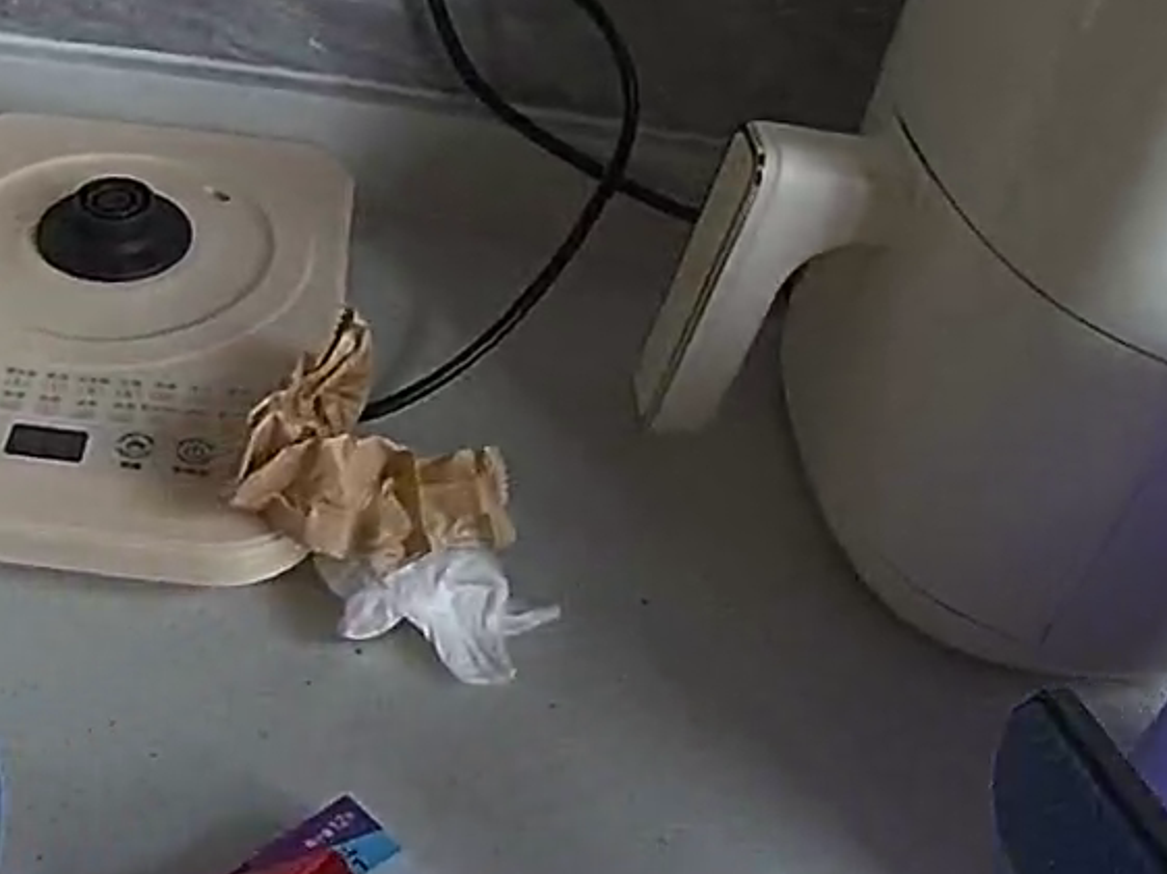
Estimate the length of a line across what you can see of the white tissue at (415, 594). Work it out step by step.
True size: about 6.1 cm
Edge pixels: (322, 560), (519, 633)
Size in the image = sqrt((519 - 322)^2 + (633 - 560)^2) = 210 px
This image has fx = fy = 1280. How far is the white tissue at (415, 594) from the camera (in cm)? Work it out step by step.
Distance = focal length * true size / size in the image = 1280 * 6.1 / 210 = 37.2 cm
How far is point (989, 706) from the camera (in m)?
0.38
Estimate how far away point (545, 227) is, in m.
0.53
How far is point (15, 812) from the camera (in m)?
0.29
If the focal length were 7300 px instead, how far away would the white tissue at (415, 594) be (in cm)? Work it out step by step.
Distance = focal length * true size / size in the image = 7300 * 6.1 / 210 = 212.0 cm
